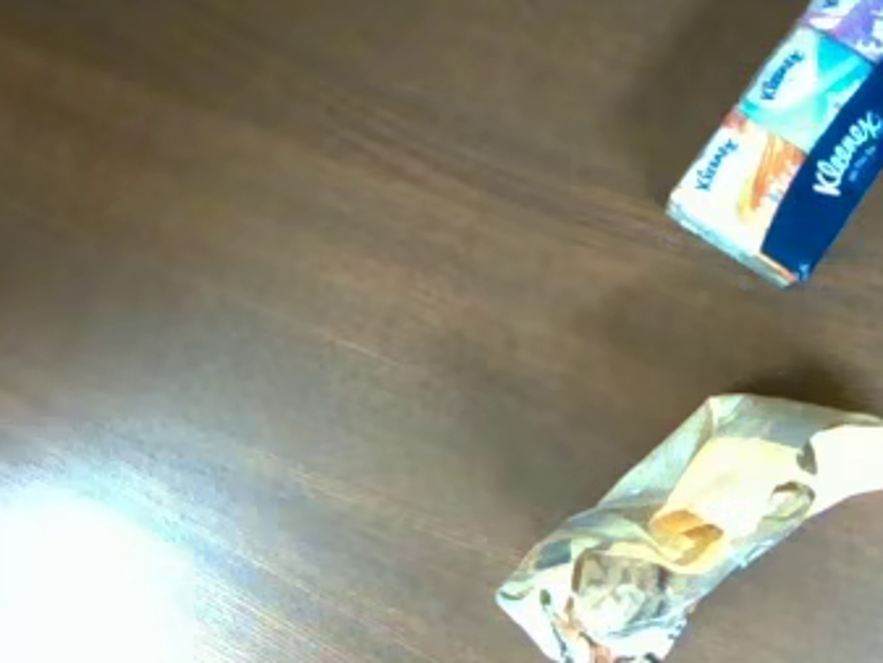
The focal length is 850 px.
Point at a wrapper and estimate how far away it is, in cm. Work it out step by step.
Location: (763, 457)
Opposite edges: (538, 644), (854, 414)
Apparent size = sqrt((854 - 538)^2 + (644 - 414)^2) = 391 px
Physical size ≈ 17.4 cm
Depth = focal length * physical size / apparent size = 850 * 17.4 / 391 = 37.8 cm
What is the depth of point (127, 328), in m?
0.50
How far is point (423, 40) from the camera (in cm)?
50.0
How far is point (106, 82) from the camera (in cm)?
53.0
